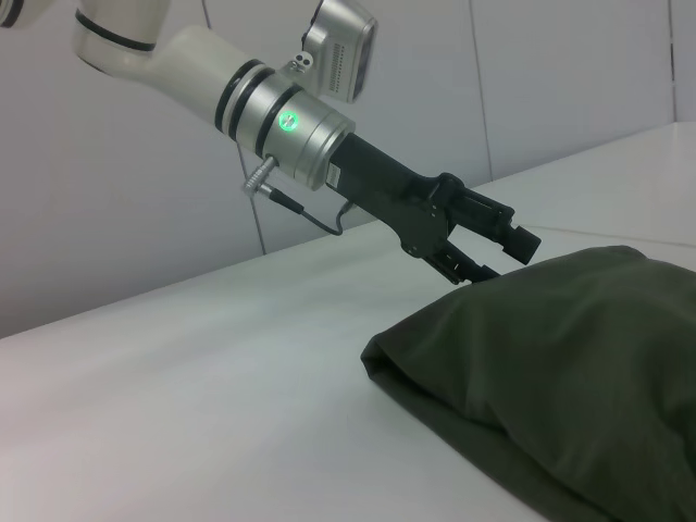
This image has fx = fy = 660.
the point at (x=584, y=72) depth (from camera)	112 cm
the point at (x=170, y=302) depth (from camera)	74 cm
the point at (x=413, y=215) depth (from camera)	50 cm
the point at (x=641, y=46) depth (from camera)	116 cm
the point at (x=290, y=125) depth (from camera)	49 cm
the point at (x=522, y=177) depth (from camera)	104 cm
